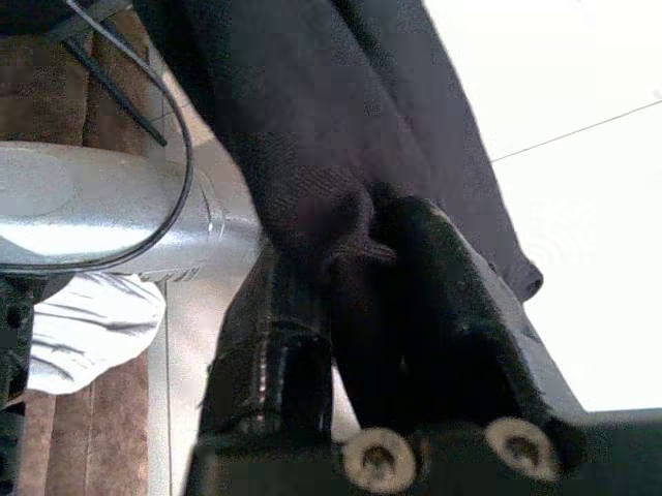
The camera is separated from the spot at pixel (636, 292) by 0.645 metres.
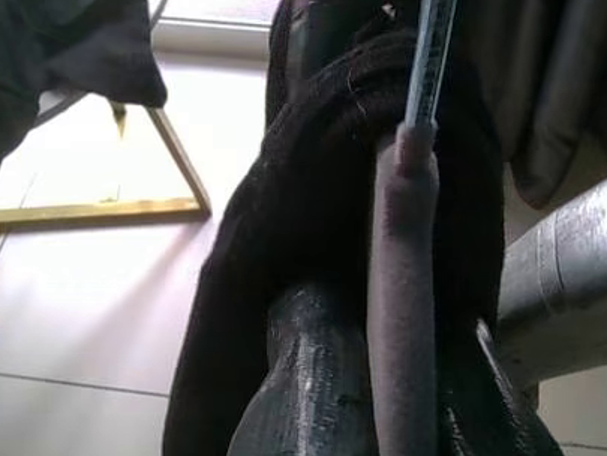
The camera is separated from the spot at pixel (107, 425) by 0.834 metres.
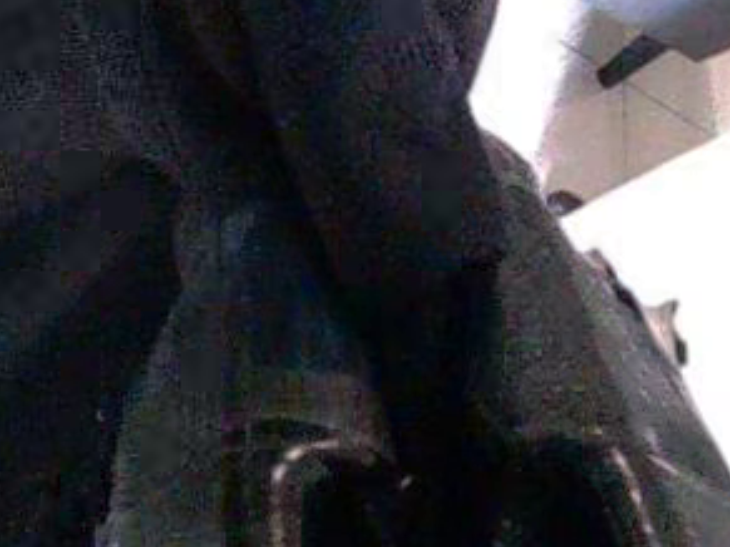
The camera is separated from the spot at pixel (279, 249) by 0.065 metres.
